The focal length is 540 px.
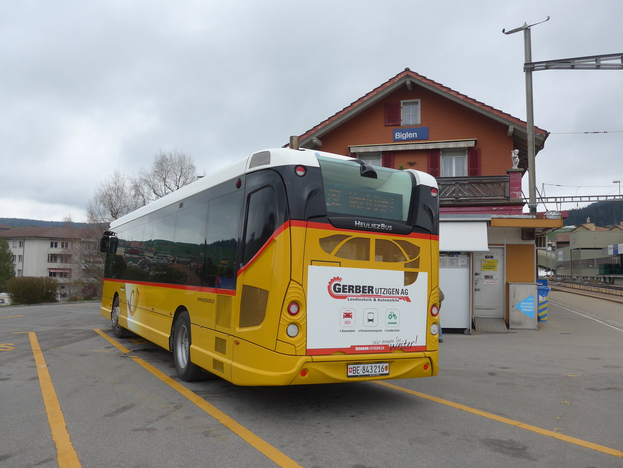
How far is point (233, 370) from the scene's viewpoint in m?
5.97

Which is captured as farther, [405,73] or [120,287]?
[405,73]

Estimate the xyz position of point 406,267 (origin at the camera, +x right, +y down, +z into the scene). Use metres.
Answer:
(1.12, 0.39, 6.34)

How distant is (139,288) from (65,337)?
143 inches

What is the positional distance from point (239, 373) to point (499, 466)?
2779mm

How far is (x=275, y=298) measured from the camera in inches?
217

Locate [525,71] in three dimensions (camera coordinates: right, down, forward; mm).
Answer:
(7649, -5795, 19297)

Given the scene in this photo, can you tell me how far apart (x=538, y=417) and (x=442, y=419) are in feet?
3.67

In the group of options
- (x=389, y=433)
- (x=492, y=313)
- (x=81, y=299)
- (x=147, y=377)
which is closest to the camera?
(x=389, y=433)

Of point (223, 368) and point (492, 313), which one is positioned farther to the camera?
point (492, 313)

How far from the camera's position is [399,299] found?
245 inches

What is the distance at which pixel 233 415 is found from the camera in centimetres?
588

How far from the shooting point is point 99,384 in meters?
7.45

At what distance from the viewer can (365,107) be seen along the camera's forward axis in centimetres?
2295

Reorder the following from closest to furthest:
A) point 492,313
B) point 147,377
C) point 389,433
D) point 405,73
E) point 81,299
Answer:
point 389,433 → point 147,377 → point 492,313 → point 405,73 → point 81,299

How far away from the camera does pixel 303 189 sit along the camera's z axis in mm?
5742

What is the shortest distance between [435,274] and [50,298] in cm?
3106

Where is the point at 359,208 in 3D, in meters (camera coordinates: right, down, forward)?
(0.54, -0.29, 6.12)

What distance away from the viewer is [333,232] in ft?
19.2

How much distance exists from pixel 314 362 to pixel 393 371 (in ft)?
3.39

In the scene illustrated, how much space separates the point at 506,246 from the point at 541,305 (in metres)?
2.44

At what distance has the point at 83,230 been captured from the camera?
176 feet
